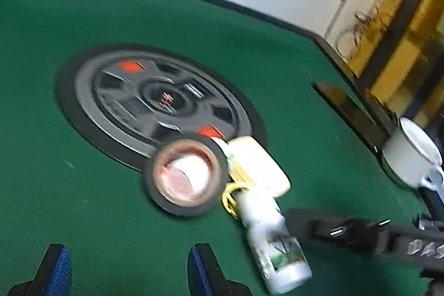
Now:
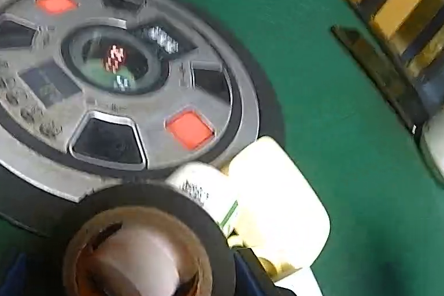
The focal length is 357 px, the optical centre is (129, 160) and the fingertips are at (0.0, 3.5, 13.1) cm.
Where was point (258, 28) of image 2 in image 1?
[257, 86]
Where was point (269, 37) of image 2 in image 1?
[265, 91]
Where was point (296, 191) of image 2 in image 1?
[266, 161]
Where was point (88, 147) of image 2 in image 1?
[157, 137]
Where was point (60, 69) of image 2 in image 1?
[139, 101]
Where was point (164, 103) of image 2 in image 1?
[195, 121]
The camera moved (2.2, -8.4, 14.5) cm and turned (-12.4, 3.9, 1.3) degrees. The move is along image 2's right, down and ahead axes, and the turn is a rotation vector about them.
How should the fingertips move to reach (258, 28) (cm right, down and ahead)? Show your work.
Match in image 1: (257, 86)
Lens distortion: too large to triangulate
Estimated depth ≈ 29.1 cm
Right of the camera ≈ 11.7 cm
Down from the camera ≈ -11.9 cm
Offset = (right, down, depth) - fingertips = (11.7, -11.9, 29.1) - (0.0, 3.5, 13.1) = (11.7, -15.4, 16.0) cm
If I closed now, would that point be between the fingertips? no
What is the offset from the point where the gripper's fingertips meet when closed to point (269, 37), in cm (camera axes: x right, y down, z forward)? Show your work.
Match in image 1: (265, 91)
Lens distortion: too large to triangulate
Estimated depth ≈ 28.9 cm
Right of the camera ≈ 12.6 cm
Down from the camera ≈ -11.0 cm
Offset = (right, down, depth) - fingertips = (12.6, -11.0, 28.9) - (0.0, 3.5, 13.1) = (12.6, -14.5, 15.8) cm
If I closed now, would that point be between the fingertips? no
